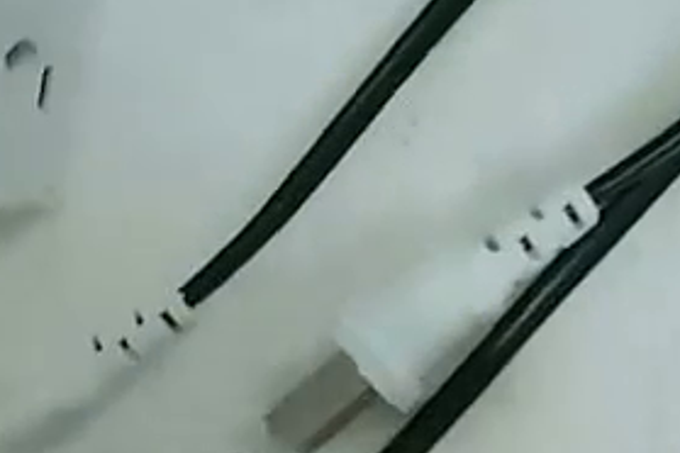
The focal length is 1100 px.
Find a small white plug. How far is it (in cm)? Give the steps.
Position in the image: (405, 334)
Endpoints: (294, 447), (537, 204)
Size in pixels = sqrt((537 - 294)^2 + (447 - 204)^2) = 344 px
True size: about 5.0 cm
Distance from the camera = focal length * true size / size in pixels = 1100 * 5.0 / 344 = 16.0 cm
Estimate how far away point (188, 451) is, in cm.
17.0
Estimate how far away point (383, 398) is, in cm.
16.0
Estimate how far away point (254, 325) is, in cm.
16.8
